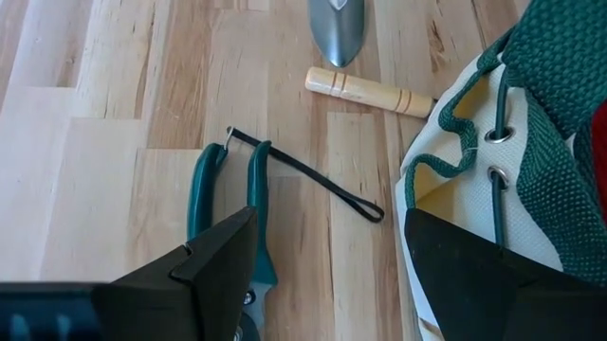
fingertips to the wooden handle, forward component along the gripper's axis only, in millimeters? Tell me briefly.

Approx. 135 millimeters.

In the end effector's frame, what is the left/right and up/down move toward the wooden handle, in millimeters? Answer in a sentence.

Move 37 millimeters right and 35 millimeters up to align with the wooden handle.

